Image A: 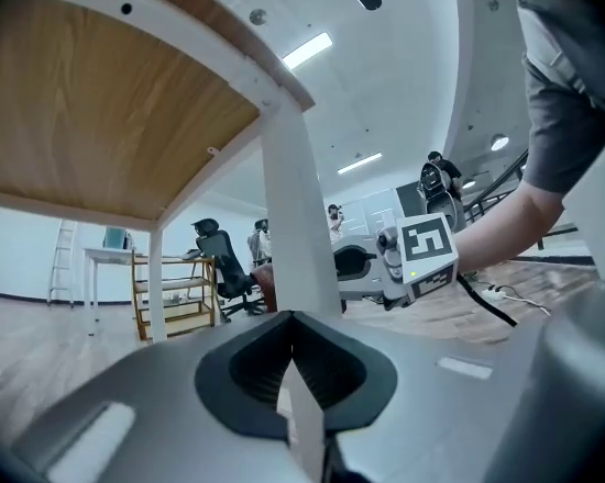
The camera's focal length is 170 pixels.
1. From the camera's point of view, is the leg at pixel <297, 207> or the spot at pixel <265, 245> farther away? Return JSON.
{"answer": "spot at pixel <265, 245>"}
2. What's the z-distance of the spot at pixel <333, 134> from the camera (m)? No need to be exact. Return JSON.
{"answer_m": 3.9}
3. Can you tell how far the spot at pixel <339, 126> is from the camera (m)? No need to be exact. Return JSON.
{"answer_m": 3.6}
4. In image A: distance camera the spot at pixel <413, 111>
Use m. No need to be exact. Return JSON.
{"answer_m": 3.1}
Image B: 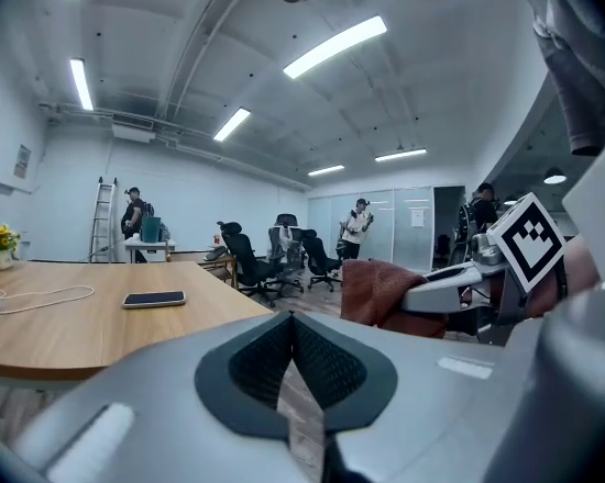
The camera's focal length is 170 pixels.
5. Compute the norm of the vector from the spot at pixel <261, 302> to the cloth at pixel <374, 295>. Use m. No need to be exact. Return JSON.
{"answer_m": 2.1}
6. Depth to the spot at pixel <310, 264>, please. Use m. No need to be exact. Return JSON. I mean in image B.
{"answer_m": 2.8}
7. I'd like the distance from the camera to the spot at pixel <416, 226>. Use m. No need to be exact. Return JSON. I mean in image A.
{"answer_m": 0.2}
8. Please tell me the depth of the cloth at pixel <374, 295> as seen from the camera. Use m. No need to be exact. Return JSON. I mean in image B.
{"answer_m": 0.2}
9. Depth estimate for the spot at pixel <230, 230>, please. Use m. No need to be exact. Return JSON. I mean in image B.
{"answer_m": 1.7}
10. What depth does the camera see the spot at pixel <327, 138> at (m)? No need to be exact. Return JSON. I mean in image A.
{"answer_m": 4.0}
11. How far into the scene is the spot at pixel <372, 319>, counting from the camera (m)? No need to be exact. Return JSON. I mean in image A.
{"answer_m": 1.2}
